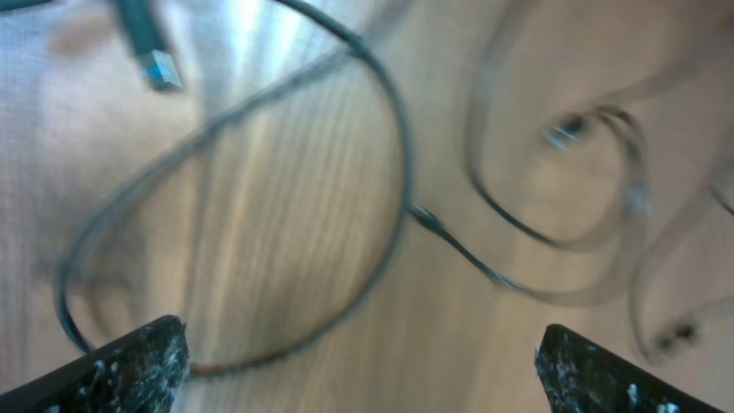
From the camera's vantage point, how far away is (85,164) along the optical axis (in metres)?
0.157

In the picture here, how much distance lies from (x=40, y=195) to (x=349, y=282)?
6.01 inches

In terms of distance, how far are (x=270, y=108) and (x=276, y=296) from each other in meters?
0.101

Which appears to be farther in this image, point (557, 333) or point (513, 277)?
point (513, 277)

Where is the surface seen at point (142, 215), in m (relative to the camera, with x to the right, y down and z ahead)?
(-0.104, 0.003, 0.170)

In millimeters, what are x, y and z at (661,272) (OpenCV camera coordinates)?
(303, 67, 379)

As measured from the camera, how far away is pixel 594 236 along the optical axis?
0.317m

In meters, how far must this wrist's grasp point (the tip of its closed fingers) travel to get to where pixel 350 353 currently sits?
0.155

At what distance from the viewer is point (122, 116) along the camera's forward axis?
0.158 m

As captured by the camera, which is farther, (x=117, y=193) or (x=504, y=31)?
(x=504, y=31)

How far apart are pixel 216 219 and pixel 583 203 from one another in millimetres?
275

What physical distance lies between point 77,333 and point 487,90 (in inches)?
10.07

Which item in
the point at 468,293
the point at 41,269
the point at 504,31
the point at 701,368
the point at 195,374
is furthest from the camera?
the point at 701,368

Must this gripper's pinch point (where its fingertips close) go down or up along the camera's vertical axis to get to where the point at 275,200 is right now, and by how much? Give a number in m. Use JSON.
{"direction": "up", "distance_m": 0.038}

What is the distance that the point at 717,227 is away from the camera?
408mm

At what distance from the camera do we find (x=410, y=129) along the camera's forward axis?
0.216 m

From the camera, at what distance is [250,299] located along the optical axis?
0.661ft

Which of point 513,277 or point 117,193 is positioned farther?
point 513,277

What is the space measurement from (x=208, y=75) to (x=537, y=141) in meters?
0.214

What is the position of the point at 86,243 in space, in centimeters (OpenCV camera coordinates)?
(-12.5, 1.6, 16.4)

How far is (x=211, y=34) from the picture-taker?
6.44 inches

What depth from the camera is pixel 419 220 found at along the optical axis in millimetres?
235

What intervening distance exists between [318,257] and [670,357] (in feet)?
1.542

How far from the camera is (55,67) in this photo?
0.475 feet

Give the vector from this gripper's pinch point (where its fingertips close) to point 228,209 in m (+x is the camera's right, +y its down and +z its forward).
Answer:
(-0.068, -0.033, 0.090)

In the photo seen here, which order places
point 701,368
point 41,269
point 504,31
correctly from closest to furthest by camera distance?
1. point 41,269
2. point 504,31
3. point 701,368

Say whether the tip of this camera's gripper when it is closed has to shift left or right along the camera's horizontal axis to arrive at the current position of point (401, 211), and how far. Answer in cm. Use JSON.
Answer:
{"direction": "right", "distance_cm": 2.2}
